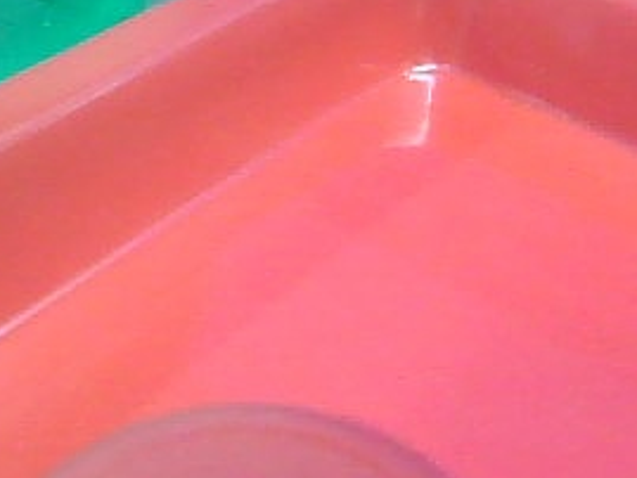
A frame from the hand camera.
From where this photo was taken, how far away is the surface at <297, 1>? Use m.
0.242 m or so.
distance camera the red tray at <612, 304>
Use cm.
About 21.7 cm from the camera.
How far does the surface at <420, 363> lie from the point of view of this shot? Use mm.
Close to 203 mm.
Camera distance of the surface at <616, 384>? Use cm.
The surface at <616, 384> sits about 20.2 cm away.
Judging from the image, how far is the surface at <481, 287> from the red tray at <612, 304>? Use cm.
2.4 cm
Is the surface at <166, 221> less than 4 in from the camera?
no
